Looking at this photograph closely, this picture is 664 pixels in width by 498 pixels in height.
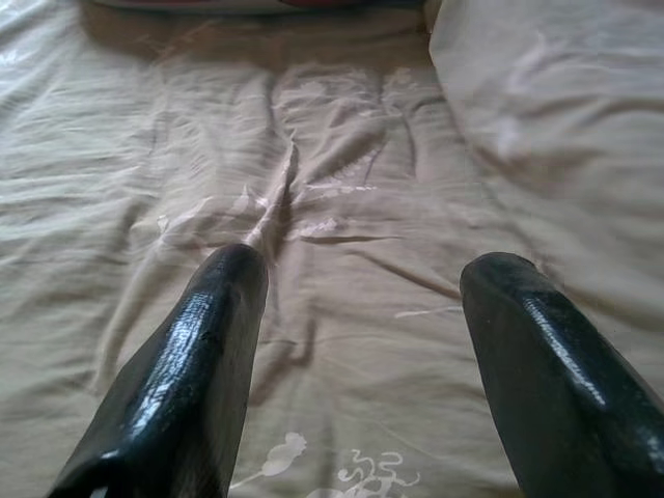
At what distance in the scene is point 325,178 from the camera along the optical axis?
1.359 ft

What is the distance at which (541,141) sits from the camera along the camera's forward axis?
1.185 ft

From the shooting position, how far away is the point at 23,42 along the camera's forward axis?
0.57 meters

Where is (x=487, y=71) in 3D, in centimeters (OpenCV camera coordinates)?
(16.2, -18.8, 43.9)

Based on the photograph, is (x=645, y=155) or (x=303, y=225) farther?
(x=303, y=225)

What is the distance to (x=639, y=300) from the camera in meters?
0.30

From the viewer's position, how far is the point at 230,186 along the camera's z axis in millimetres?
401

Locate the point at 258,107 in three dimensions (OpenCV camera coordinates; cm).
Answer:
(-8.9, -16.7, 49.4)

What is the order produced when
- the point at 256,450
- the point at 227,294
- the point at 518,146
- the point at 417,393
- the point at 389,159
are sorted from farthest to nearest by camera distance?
the point at 389,159 > the point at 518,146 > the point at 417,393 > the point at 256,450 > the point at 227,294

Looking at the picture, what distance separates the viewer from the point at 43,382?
0.926 ft

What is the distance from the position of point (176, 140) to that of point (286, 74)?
0.18m

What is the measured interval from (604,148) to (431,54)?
1.051ft

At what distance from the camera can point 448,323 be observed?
1.031 feet

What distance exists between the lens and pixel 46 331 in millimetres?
304

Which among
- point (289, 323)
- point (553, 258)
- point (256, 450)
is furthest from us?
point (553, 258)

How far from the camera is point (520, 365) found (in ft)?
0.24

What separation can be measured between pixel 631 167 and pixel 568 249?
8.4 centimetres

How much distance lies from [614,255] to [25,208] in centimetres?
50.0

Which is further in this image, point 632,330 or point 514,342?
point 632,330

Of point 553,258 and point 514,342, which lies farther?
point 553,258

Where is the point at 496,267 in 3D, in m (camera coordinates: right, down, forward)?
(0.036, 0.004, 0.092)

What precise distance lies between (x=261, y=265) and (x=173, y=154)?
379 mm

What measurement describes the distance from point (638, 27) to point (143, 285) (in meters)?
0.48
